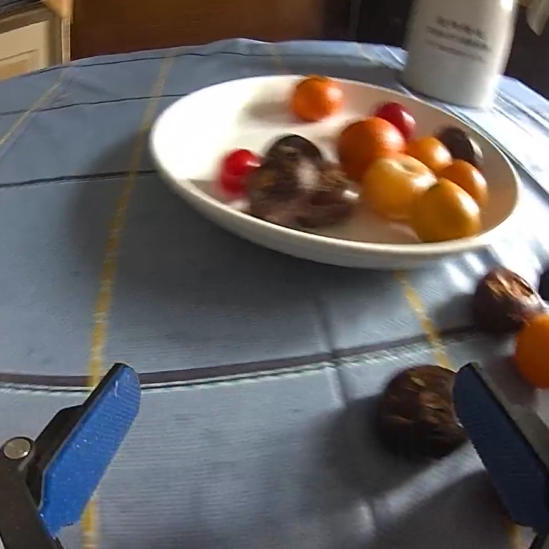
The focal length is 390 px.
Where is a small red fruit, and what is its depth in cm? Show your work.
Pixel: (239, 163)
Edges: (224, 190), (248, 150)
Apparent size = √((248 − 224)² + (190 − 150)²) = 47 px
Physical size ≈ 2.7 cm
Depth = focal length × physical size ÷ apparent size = 390 × 2.7 ÷ 47 = 22.4 cm
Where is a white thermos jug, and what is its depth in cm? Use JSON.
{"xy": [459, 36], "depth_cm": 39.1}
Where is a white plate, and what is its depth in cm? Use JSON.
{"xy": [223, 118], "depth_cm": 29.9}
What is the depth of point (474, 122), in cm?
40.9
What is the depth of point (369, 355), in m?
0.17
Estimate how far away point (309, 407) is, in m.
0.15
